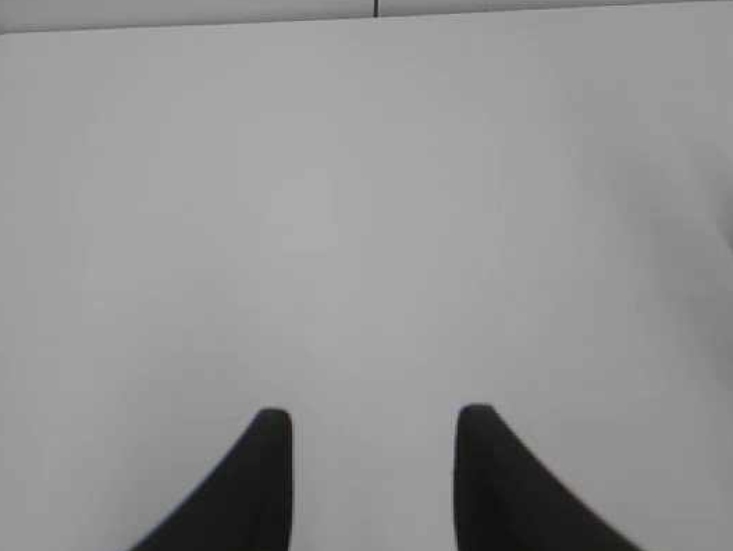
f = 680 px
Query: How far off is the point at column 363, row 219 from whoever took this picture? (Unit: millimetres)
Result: It's roughly 492 mm from the lens.
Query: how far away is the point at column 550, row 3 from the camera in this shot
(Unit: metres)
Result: Roughly 0.701 m.
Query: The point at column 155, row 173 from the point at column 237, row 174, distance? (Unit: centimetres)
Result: It's about 6.1 cm.
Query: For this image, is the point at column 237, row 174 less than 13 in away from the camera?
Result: No.
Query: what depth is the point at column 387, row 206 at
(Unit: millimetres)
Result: Approximately 501 mm.
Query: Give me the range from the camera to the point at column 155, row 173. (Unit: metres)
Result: It's roughly 0.515 m from the lens.
